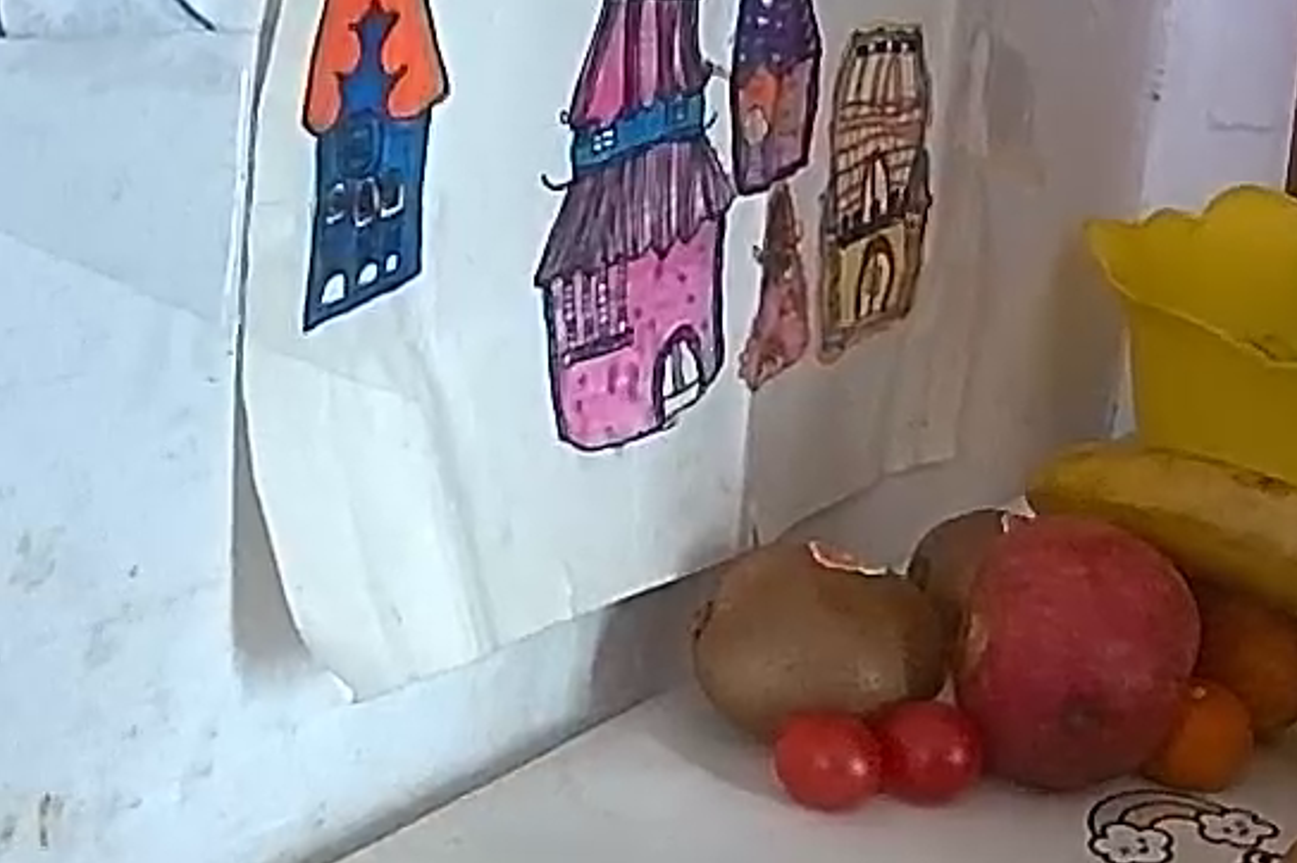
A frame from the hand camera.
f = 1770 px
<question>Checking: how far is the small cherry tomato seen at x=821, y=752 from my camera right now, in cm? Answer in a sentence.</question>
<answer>The small cherry tomato seen at x=821, y=752 is at a depth of 43.1 cm.</answer>
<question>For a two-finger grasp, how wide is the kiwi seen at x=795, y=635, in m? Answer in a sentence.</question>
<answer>For the kiwi seen at x=795, y=635, the width is 0.045 m.</answer>
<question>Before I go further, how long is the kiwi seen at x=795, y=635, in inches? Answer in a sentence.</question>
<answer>In the real world, the longest dimension of the kiwi seen at x=795, y=635 is about 2.6 in.</answer>
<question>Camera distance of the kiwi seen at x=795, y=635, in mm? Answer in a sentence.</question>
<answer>From the lens, the kiwi seen at x=795, y=635 is about 446 mm away.</answer>
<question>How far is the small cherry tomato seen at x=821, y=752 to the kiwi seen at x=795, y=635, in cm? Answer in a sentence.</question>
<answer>In the real scene, the small cherry tomato seen at x=821, y=752 and the kiwi seen at x=795, y=635 are separated by 3.3 cm, point to point.</answer>
